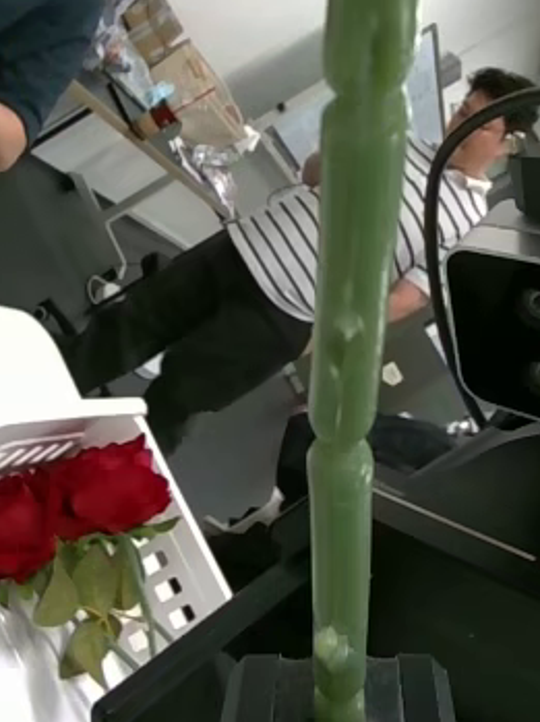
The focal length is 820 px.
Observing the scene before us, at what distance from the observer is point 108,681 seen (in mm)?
683

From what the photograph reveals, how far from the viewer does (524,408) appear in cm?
17.5

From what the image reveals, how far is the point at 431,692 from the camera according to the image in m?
0.10

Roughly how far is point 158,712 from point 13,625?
1.522 ft

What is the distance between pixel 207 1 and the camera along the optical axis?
3027 millimetres

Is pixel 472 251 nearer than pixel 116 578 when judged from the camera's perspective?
Yes

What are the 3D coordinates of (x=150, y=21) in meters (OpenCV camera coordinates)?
(-0.400, -1.128, 2.627)

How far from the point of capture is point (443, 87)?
4685 mm

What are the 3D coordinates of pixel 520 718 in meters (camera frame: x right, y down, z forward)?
(0.052, 0.074, 0.173)

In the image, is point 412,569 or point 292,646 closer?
point 412,569

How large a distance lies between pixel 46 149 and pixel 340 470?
3.74 m

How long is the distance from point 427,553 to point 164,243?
4531 millimetres

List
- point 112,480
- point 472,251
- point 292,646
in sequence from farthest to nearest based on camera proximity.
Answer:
point 112,480 > point 292,646 > point 472,251

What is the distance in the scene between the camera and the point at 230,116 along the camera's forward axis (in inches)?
110.21

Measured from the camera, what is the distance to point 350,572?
0.09 metres

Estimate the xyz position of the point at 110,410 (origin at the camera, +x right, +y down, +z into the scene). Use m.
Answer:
(-0.125, 0.037, 0.664)

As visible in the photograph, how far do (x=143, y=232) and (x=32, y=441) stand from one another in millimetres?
3968

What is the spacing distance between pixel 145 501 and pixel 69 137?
3246 millimetres

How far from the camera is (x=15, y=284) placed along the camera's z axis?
284.5cm

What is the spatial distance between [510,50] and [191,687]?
5142mm

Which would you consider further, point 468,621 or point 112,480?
point 112,480

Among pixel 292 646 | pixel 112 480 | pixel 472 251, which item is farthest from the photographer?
pixel 112 480

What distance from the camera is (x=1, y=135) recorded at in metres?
1.10
